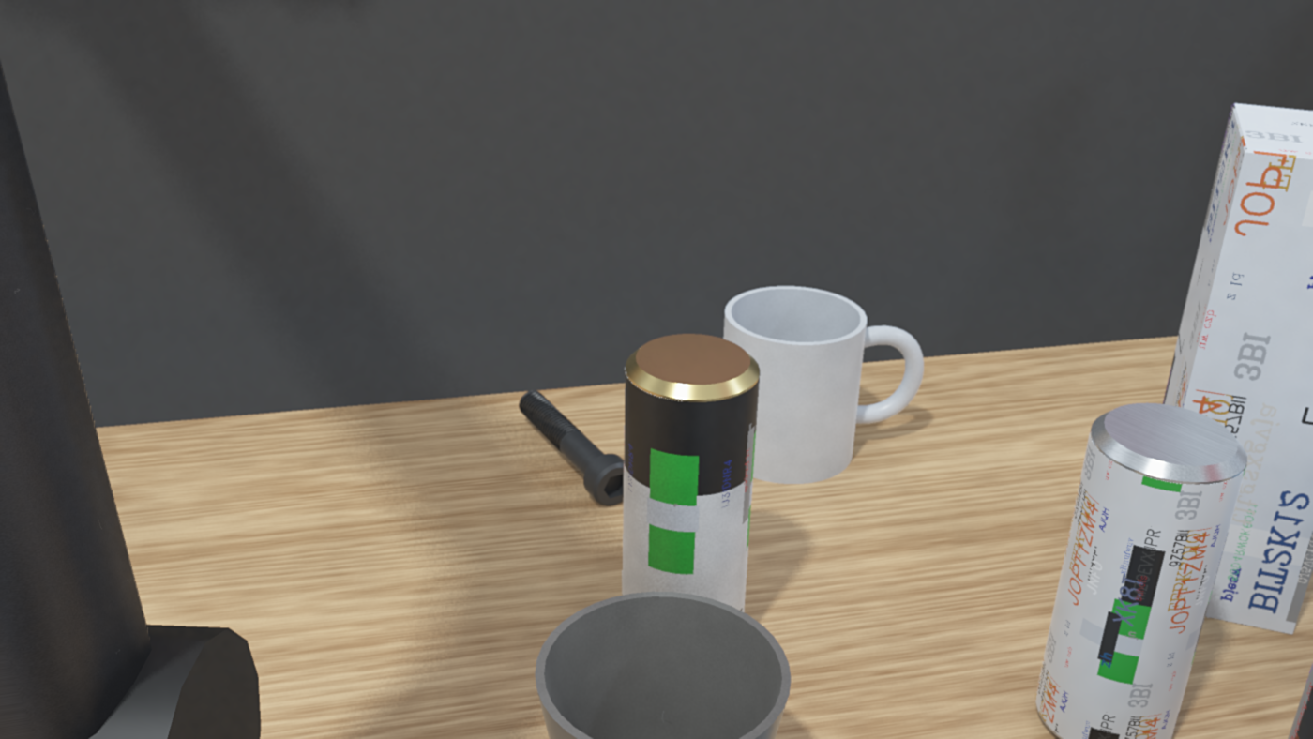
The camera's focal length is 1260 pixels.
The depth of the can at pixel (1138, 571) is 0.448 m.
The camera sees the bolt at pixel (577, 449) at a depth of 0.657 m.
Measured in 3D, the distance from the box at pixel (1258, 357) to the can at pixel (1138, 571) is 0.126 m.
